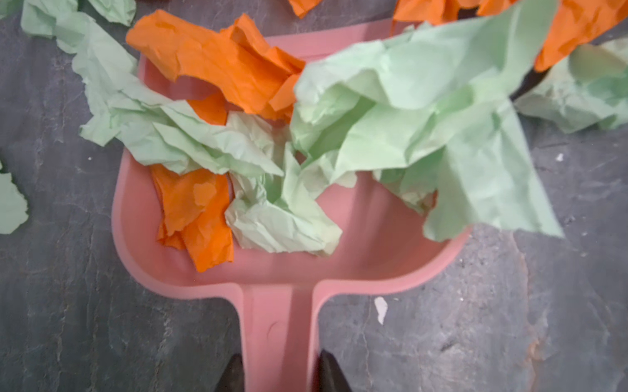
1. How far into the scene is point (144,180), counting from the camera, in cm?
~11.9cm
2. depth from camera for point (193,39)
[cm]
~12.1cm
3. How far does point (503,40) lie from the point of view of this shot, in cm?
~7.6cm
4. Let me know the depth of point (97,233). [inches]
~5.7in
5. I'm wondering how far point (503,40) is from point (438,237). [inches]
~2.0in
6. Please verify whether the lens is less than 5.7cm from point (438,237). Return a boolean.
false
